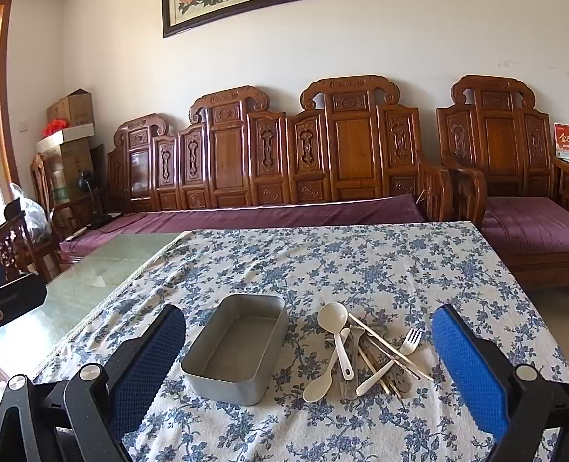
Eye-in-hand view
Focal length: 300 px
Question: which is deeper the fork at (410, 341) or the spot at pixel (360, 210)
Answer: spot at pixel (360, 210)

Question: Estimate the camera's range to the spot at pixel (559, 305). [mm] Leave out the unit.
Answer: 793

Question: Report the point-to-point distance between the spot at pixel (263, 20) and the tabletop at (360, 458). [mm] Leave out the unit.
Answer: 1886

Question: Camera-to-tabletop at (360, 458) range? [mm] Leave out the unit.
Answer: 277

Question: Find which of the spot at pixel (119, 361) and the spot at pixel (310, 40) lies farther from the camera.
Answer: spot at pixel (310, 40)

